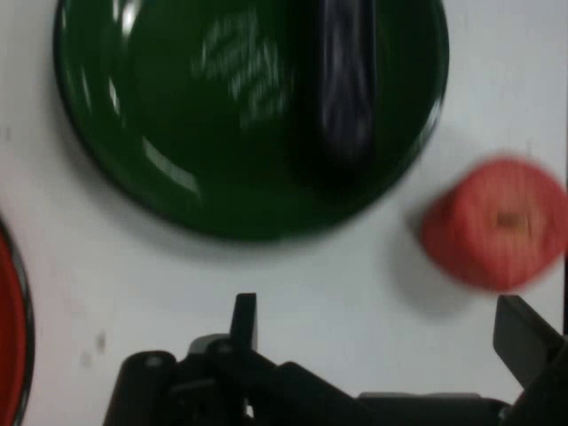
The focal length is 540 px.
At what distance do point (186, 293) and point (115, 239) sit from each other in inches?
2.05

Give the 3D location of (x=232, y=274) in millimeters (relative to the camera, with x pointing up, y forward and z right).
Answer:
(-37, 320, -31)

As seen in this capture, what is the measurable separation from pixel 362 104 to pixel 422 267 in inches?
4.29

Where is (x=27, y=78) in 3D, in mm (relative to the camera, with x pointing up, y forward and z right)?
(79, 321, -152)

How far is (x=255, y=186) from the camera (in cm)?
32.1

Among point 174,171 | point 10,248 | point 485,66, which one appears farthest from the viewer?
point 485,66

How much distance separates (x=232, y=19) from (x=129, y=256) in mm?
158

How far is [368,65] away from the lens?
0.974 feet

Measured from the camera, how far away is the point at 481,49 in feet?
1.156

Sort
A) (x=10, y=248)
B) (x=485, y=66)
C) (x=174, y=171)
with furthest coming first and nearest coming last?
(x=485, y=66) > (x=174, y=171) > (x=10, y=248)

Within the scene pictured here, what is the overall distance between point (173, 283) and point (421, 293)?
15.0cm

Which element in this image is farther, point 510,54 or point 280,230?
point 510,54

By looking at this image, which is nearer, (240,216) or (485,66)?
(240,216)

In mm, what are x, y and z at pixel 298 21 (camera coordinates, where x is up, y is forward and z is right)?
(118, 334, 9)

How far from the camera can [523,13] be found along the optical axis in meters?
0.358

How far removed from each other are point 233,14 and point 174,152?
9.4 cm

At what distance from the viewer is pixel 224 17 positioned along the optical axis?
33.3 cm

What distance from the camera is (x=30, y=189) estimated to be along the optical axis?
314 millimetres

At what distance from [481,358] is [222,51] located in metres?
0.245

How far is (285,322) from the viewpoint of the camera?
1.049 ft

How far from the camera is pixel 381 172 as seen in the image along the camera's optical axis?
12.12 inches

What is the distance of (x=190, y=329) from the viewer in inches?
12.37

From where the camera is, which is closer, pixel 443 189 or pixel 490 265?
pixel 490 265
